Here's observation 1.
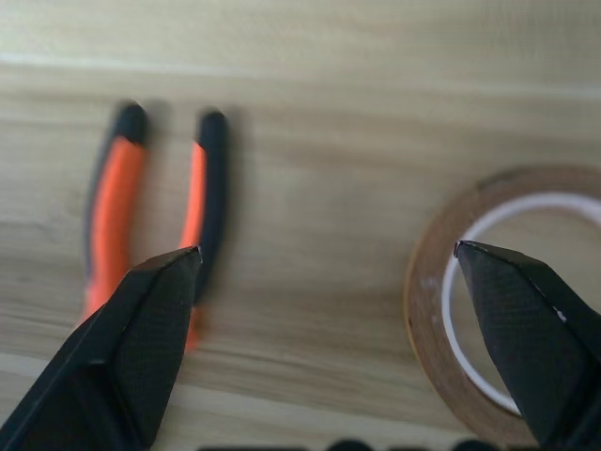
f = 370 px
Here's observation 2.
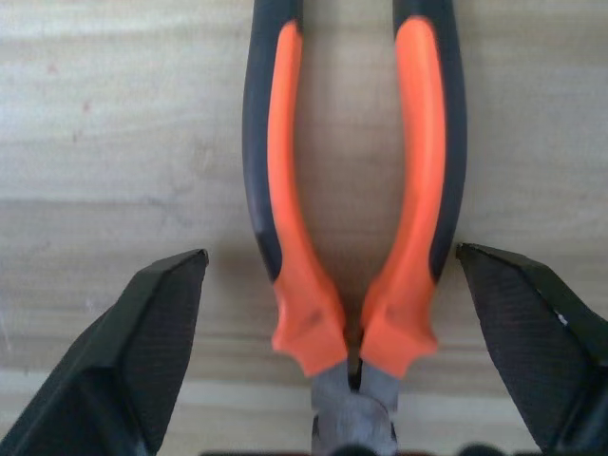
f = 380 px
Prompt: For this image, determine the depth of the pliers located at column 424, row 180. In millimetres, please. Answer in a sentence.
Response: The camera's distance to the pliers located at column 424, row 180 comes out to 86 mm.

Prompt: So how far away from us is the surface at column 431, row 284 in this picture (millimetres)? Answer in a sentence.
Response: Seen from the camera, the surface at column 431, row 284 lies at a depth of 91 mm.

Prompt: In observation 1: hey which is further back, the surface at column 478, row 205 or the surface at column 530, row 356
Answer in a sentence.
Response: Between the surface at column 478, row 205 and the surface at column 530, row 356, the greater distance from the camera belongs to the surface at column 478, row 205.

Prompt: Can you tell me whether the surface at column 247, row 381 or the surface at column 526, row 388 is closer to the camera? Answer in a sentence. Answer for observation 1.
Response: Measured from the camera, the closer of the surface at column 247, row 381 and the surface at column 526, row 388 is the surface at column 526, row 388.

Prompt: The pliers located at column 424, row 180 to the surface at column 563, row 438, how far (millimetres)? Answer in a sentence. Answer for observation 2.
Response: The pliers located at column 424, row 180 and the surface at column 563, row 438 are 56 mm apart.

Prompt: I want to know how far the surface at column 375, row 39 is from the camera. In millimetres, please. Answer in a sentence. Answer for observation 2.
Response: From the lens, the surface at column 375, row 39 is about 96 mm away.

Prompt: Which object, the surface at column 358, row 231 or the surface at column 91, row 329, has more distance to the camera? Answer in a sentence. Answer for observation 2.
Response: Between the surface at column 358, row 231 and the surface at column 91, row 329, the one lying at greater depth is the surface at column 358, row 231.

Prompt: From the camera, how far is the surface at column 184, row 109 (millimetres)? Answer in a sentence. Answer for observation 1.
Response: In camera coordinates, the surface at column 184, row 109 has a depth of 164 mm.

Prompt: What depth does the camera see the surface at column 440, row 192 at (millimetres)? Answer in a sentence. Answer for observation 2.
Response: The distance from the camera to the surface at column 440, row 192 is 86 mm.

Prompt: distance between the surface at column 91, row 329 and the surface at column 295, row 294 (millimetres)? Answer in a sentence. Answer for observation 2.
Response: The real-world distance between the surface at column 91, row 329 and the surface at column 295, row 294 is approximately 44 mm.

